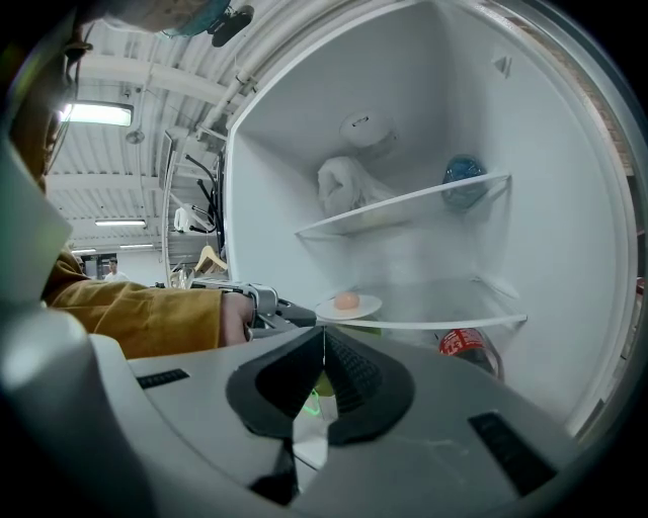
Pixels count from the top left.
Can you tell how far the open fridge at (303, 152) is from the camera? I need it in m. Leave out the unit. 0.343
Can you tell how far the white bag at (348, 186) is from the camera? I need it in m. Leave out the unit. 0.372
Can you tell how far pixel (432, 251) is from the camera? I need it in m. Leave out the unit. 0.422
Can you tell how far pixel (365, 212) is from the camera? I need it in m. Leave out the unit. 0.258
Can you tell how far pixel (340, 279) is from the camera? I need it in m. Leave out the unit. 0.497
Can you tell how far pixel (393, 257) is from the camera? I need it in m. Leave out the unit. 0.498
How much larger is the depth of pixel (371, 266) than that of pixel (300, 308)? I need it in m. Leave out the unit. 0.315
